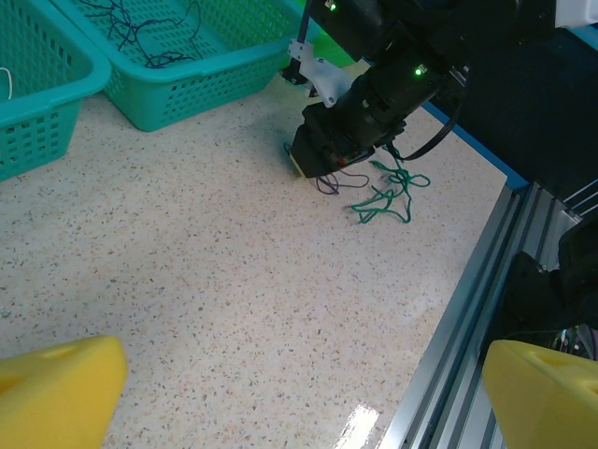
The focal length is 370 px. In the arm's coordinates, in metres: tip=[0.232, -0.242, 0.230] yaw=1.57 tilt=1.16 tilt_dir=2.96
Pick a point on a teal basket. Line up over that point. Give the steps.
Teal basket: pixel (54, 69)
Spot straight below the gripper: (190, 447)
Gap right in the image ≈ -0.174 m
Gap up in the image ≈ 0.259 m
Image right, in the arm's axes = (cos(yaw), sin(yaw)) = (cos(1.57), sin(1.57)) = (0.001, 1.000)
Image up, in the arm's axes = (-sin(yaw), cos(yaw)) = (-1.000, 0.001)
Move = gap right × image right + gap up × image up = -0.174 × (0.001, 1.000) + 0.259 × (-1.000, 0.001) = (-0.259, -0.174) m
Target = tip + move = (0.232, -0.242) + (-0.259, -0.174) = (-0.027, -0.416) m
Distance to move = √((-0.259)² + (-0.174)²) = 0.312 m
Lined up before moving (within 0.02 m)? 0.312 ≥ 0.02, so no
